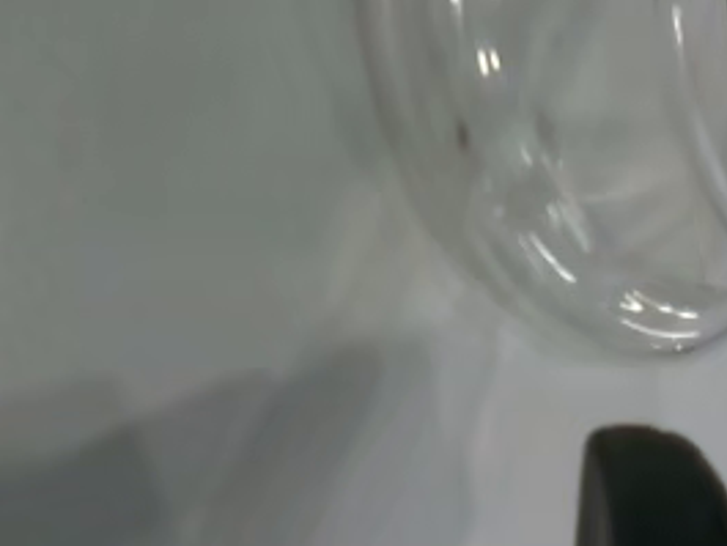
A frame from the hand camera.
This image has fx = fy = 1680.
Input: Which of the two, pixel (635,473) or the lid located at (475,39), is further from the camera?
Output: the lid located at (475,39)
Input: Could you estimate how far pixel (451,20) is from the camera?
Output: around 163 mm
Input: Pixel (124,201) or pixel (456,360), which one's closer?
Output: pixel (124,201)
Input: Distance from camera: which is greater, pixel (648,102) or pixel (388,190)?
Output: pixel (648,102)
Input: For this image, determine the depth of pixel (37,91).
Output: around 125 mm
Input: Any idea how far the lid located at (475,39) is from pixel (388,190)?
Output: around 20 mm
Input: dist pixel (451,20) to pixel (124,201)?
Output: around 46 mm
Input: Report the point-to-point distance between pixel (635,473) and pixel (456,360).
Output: around 59 mm
